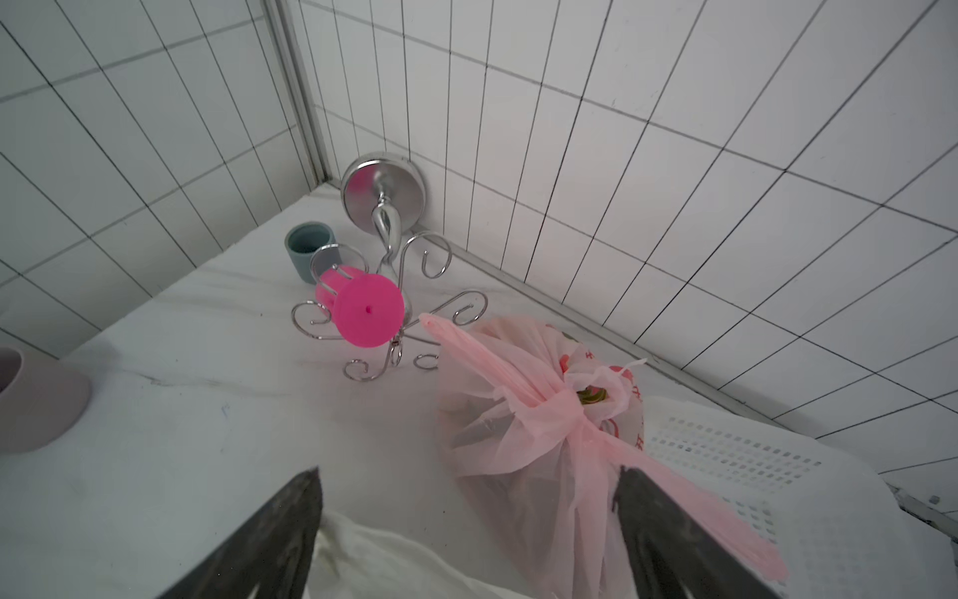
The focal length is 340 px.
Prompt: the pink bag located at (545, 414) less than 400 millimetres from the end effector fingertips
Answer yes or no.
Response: Yes.

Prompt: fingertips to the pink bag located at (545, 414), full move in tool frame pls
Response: 63 millimetres right; 114 millimetres down; 144 millimetres forward.

